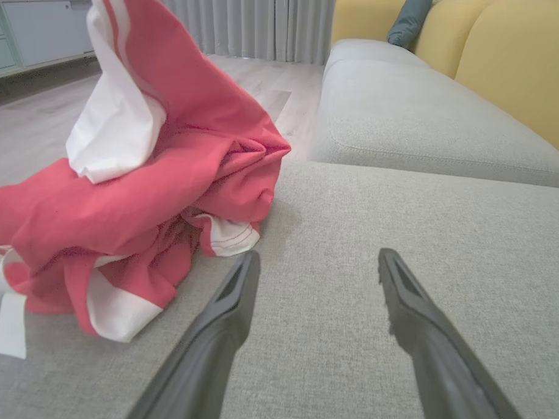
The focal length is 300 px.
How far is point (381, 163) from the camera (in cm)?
58.3
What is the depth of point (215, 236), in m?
0.234
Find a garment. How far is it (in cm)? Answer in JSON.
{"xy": [95, 240], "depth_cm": 15.5}
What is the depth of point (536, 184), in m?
0.592
